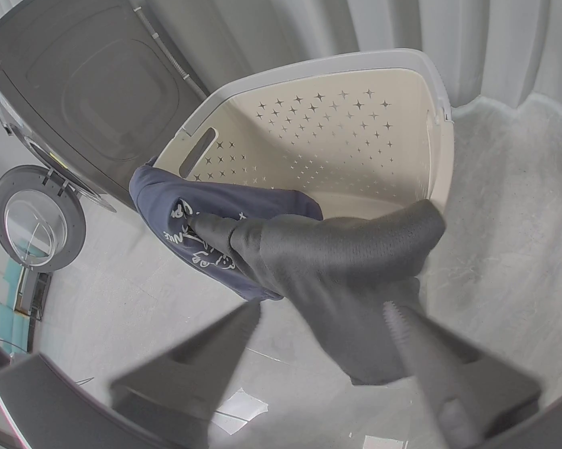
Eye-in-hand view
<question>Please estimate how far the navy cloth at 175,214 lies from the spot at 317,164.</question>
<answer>327 mm</answer>
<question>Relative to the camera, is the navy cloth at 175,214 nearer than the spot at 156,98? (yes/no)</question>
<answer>yes</answer>
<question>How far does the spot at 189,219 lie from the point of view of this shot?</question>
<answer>231 mm</answer>
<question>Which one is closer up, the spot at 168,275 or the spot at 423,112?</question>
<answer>the spot at 423,112</answer>
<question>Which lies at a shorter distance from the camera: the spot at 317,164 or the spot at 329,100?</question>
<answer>the spot at 329,100</answer>
